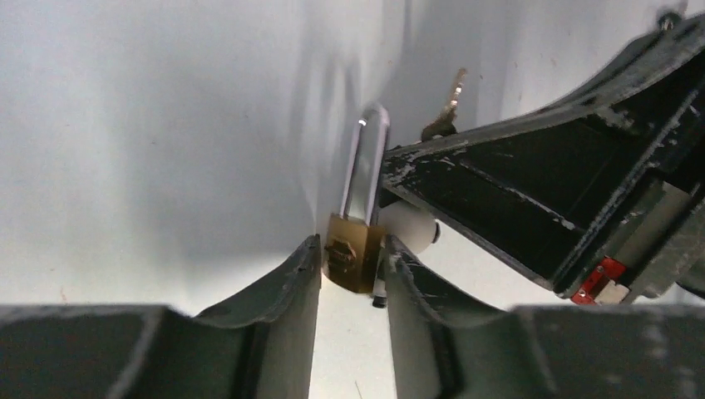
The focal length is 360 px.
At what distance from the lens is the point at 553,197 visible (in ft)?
0.417

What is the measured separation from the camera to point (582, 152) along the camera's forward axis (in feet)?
0.400

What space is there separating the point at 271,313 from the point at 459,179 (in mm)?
93

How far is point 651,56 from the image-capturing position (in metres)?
0.117

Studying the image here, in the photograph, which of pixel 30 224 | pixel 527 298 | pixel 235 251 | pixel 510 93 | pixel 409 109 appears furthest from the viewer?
pixel 527 298

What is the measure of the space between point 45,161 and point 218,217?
53 millimetres

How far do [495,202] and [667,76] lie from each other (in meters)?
0.065

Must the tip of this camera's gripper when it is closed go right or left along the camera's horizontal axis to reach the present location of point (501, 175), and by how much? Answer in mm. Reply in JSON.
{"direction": "right", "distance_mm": 56}

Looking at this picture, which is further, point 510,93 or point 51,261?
point 510,93

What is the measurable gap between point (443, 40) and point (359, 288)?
4.97 inches

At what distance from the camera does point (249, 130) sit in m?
0.135

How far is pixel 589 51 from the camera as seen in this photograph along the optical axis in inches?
9.44

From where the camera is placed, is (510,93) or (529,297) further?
(529,297)

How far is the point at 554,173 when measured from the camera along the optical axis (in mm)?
126

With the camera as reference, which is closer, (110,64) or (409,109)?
(110,64)

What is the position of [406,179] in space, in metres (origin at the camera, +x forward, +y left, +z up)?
(0.145, -0.021, 0.008)

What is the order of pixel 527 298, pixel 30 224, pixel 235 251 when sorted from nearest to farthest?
pixel 30 224 → pixel 235 251 → pixel 527 298

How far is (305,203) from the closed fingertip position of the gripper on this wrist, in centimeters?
2.6

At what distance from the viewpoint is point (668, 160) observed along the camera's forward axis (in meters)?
0.109

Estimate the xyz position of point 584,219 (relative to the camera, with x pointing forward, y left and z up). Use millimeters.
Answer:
(121, -78, -7)

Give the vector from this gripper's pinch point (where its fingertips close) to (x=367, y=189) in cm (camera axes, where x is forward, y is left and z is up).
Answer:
(1.5, -0.7, 2.4)

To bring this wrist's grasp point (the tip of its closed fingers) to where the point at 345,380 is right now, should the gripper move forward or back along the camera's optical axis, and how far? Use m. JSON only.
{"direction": "forward", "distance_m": 0.026}

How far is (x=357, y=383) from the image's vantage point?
0.589 feet

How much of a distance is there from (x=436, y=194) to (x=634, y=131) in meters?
0.067

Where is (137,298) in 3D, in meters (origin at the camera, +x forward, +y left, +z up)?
(0.124, 0.076, -0.034)

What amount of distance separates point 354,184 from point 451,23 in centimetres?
9.5

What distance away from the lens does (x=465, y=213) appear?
139 mm
